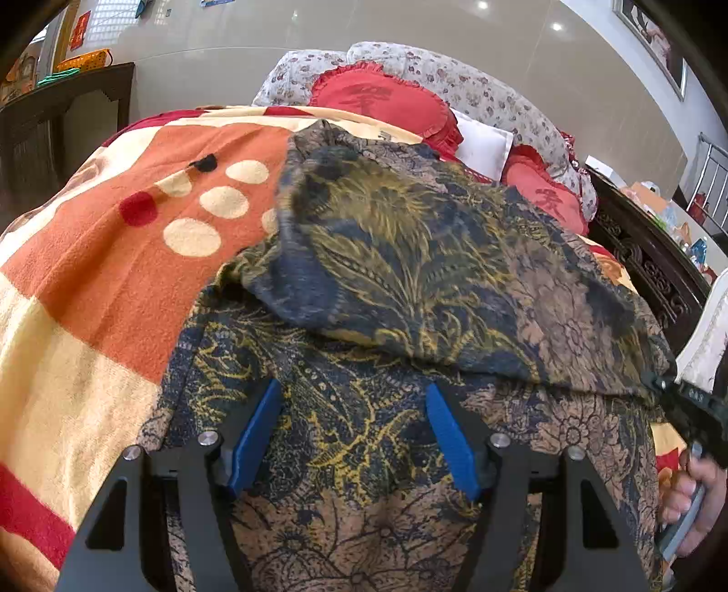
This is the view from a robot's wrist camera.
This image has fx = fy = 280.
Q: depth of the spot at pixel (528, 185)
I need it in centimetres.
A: Approximately 69.2cm.
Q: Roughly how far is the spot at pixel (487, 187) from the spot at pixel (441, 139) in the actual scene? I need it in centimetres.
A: Approximately 39.4cm.
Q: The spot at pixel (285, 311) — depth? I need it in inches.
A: Approximately 5.0in.
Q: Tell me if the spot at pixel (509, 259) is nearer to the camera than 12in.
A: Yes.
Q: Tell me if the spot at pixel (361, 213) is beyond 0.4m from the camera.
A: No.
